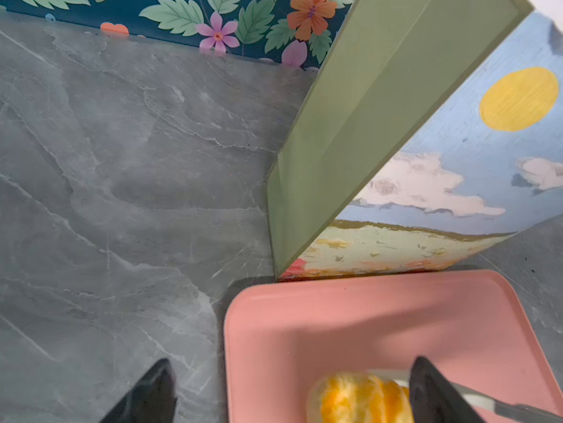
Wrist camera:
- lens-to-point <133, 327> distance (cm): 26.6
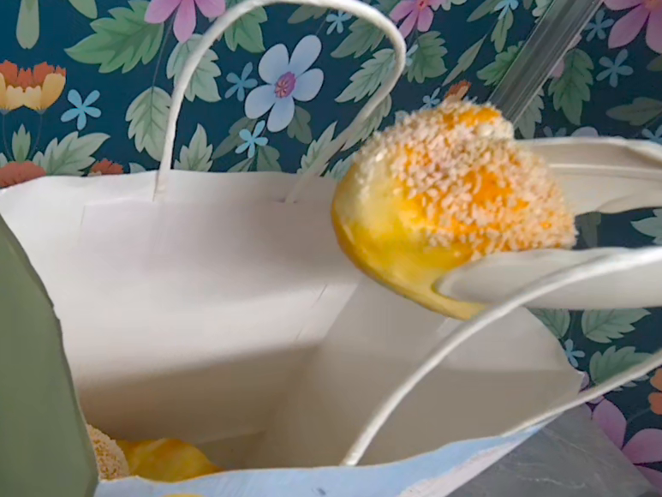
- lens-to-point <374, 248> distance (cm): 17.5
